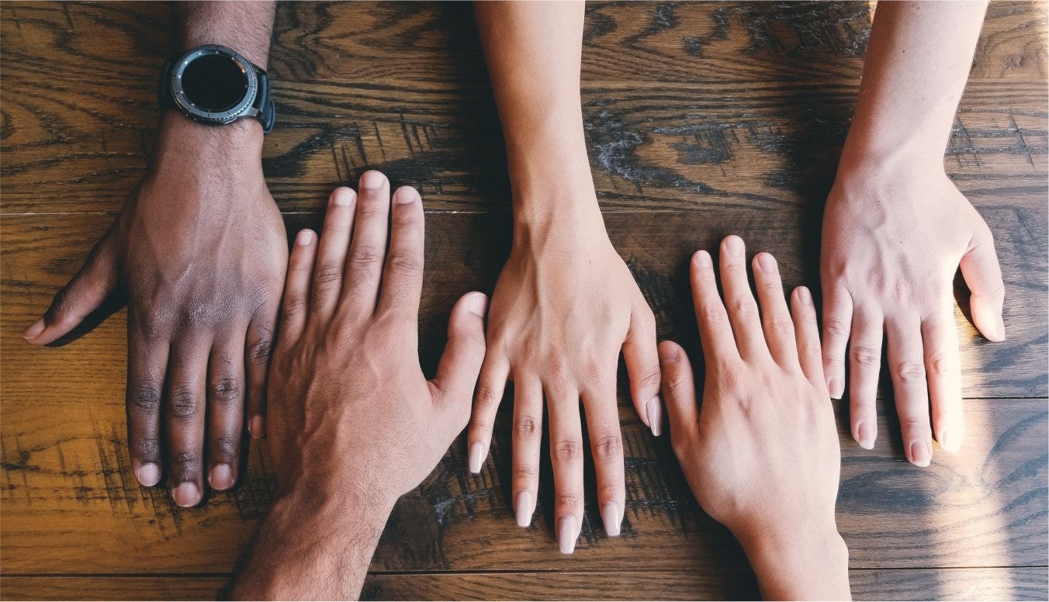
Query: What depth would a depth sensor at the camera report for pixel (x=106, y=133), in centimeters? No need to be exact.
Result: 41
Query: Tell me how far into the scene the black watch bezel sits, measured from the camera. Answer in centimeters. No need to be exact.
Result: 39
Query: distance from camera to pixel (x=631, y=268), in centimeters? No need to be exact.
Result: 41
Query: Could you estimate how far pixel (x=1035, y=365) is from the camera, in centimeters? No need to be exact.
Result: 41
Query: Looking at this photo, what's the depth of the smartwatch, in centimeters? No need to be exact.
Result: 40
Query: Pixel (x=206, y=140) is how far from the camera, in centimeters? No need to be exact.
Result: 39
